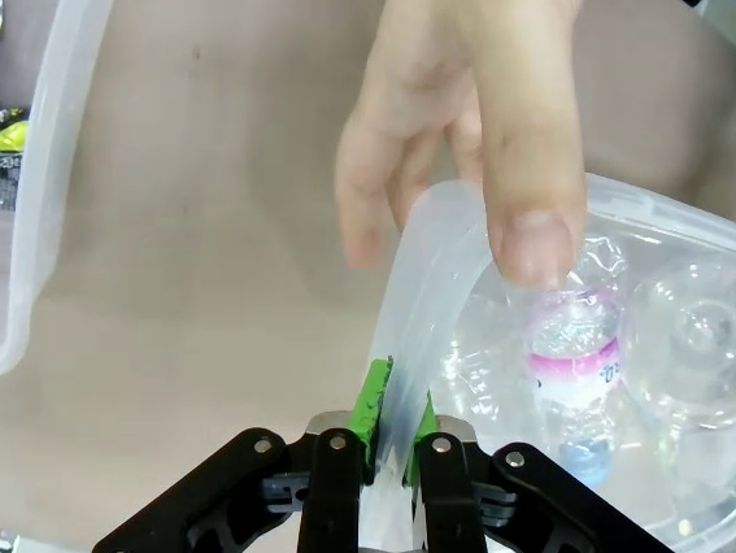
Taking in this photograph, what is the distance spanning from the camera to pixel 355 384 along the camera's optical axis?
1.075ft

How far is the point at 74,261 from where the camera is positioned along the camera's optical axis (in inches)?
10.12

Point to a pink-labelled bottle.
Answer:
(575, 366)

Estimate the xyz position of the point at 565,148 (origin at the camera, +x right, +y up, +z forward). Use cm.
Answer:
(4.6, 3.0, 10.0)

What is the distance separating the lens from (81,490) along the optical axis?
31.1 cm

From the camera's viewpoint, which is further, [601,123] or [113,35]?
[601,123]

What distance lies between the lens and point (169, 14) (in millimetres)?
224

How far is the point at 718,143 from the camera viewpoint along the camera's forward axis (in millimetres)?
336

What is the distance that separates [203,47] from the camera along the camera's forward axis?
0.773ft

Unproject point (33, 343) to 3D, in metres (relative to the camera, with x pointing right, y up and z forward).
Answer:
(-0.232, -0.046, 0.266)

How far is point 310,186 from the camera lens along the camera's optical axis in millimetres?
276

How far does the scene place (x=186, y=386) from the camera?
0.30m

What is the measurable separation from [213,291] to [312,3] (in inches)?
7.28

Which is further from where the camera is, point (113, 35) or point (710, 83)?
point (710, 83)

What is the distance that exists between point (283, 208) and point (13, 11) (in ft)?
0.73

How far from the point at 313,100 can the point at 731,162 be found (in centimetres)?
38.9

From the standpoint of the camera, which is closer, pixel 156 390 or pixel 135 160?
pixel 135 160

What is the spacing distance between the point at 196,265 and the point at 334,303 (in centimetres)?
9.1
